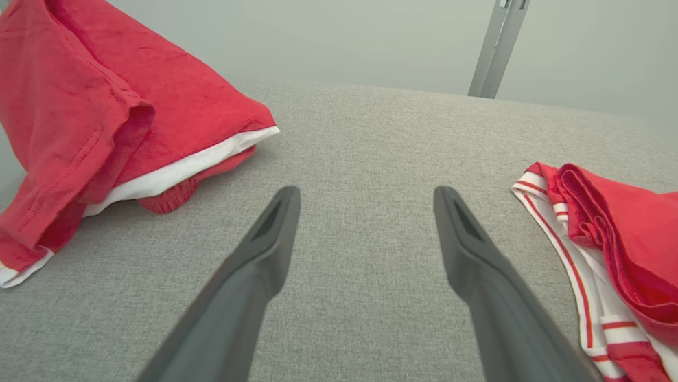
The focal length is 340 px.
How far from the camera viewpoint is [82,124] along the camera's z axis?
201 millimetres

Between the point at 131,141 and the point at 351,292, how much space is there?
0.171 m

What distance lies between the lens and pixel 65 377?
0.176 m

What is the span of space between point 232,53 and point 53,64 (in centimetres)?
62.2

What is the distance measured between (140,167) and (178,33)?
661mm

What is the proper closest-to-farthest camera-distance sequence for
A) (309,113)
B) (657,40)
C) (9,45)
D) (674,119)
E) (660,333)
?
1. (660,333)
2. (9,45)
3. (309,113)
4. (657,40)
5. (674,119)

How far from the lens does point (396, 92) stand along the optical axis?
488 millimetres

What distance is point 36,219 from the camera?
198 millimetres

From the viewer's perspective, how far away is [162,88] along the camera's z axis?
0.240 m

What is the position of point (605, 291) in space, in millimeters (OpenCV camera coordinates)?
(180, 68, 216)

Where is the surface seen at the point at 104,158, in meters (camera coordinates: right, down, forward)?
(-0.138, -0.019, 0.200)

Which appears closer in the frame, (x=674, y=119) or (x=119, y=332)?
(x=119, y=332)

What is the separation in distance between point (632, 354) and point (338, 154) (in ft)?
0.847

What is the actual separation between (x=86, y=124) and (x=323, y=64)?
641 millimetres

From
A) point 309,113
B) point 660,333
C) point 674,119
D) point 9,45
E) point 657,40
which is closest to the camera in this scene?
point 660,333

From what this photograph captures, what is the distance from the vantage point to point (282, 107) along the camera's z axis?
15.81 inches

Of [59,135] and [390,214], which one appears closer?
[59,135]

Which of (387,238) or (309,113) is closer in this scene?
(387,238)

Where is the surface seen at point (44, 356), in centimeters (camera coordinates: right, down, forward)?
(-15.7, 8.9, 18.1)

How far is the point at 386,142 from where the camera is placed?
350mm

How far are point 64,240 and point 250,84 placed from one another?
1.015ft

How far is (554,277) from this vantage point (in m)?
0.234

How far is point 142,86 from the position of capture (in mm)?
230
